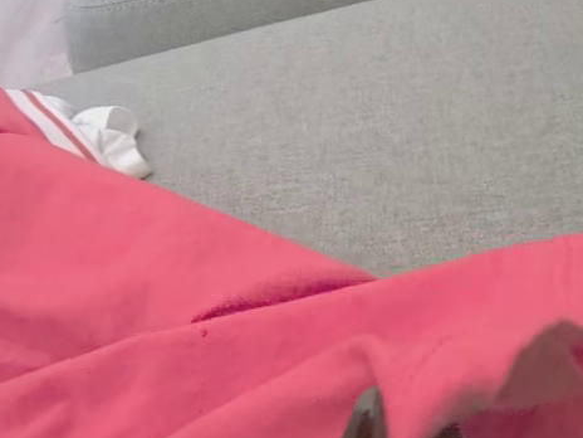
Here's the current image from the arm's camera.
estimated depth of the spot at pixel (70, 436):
0.224 m.
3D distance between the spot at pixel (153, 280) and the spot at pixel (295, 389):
0.086 m.
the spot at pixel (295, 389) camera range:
0.182 m.
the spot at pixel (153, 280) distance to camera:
0.245 m.
